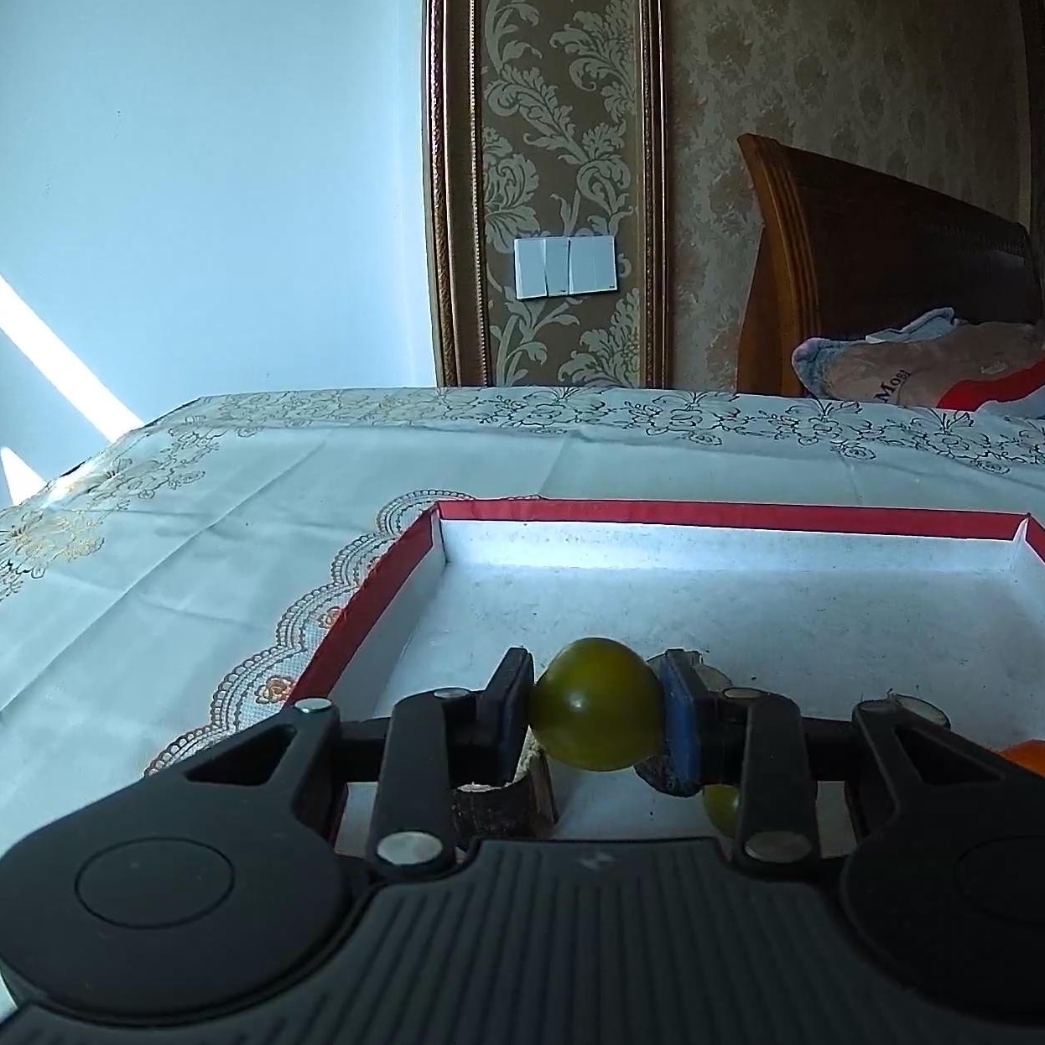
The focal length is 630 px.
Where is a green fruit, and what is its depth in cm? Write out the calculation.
Location: (595, 709)
Endpoints: (596, 637), (596, 770)
Apparent size = 770 - 637 = 133 px
Actual size ~ 3.0 cm
Depth = focal length * actual size / apparent size = 630 * 3.0 / 133 = 14.2 cm
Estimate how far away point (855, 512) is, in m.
0.293
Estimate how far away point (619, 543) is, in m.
0.302
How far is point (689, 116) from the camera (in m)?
0.969
